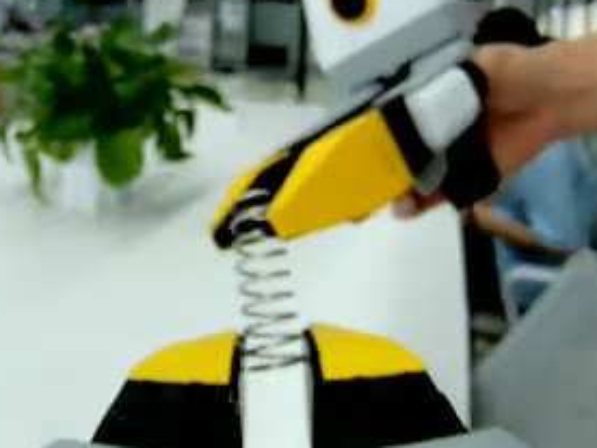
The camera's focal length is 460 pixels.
i need the depth for the point at x=256, y=180
159 mm

Which one is more in the foreground, the point at x=459, y=74 or the point at x=524, y=418?
the point at x=459, y=74

Say the depth of the point at x=130, y=230.
637 mm

From the viewpoint of this shot, is the point at x=533, y=143 under 100 mm away?
no

Of the two, the point at x=169, y=109 and the point at x=396, y=102, which is closest to the camera?
the point at x=396, y=102

How much distance lies between the point at x=459, y=74 and the point at x=130, y=230, point to point?
568 mm

